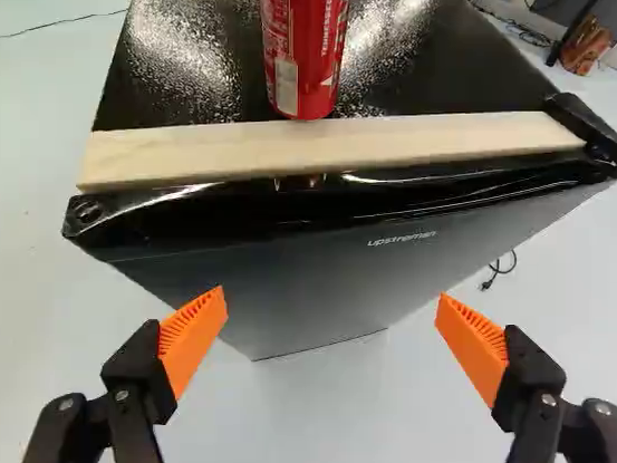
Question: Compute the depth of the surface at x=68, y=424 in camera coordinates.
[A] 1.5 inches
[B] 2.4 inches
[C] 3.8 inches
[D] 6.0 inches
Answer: C

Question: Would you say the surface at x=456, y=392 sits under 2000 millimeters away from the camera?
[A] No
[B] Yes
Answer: B

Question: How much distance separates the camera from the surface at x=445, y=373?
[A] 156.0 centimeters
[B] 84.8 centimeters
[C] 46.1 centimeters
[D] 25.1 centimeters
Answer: B

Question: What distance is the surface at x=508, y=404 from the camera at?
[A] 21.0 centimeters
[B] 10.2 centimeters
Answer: B

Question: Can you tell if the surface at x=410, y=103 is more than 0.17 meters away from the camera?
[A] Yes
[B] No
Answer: A

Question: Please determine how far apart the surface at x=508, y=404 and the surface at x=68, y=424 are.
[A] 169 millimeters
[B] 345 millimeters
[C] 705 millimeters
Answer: A

